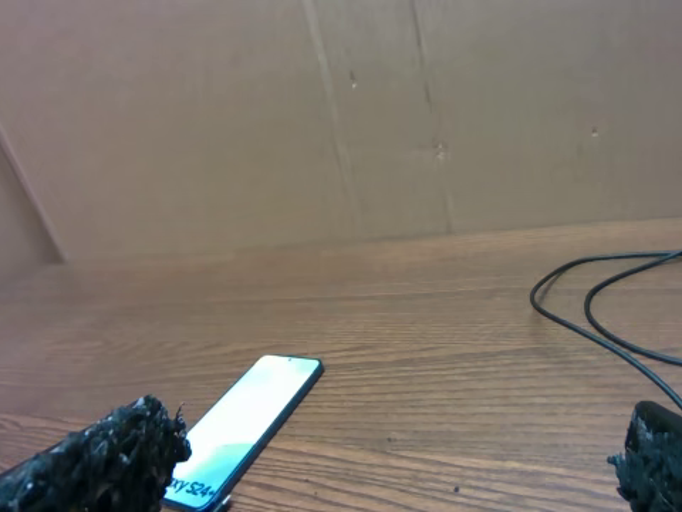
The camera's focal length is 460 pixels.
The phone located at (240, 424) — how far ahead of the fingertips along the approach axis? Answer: 209 millimeters more.
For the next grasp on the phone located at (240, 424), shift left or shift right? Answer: Easy: left.
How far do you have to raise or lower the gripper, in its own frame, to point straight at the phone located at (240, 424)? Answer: The gripper should go 209 millimeters down.
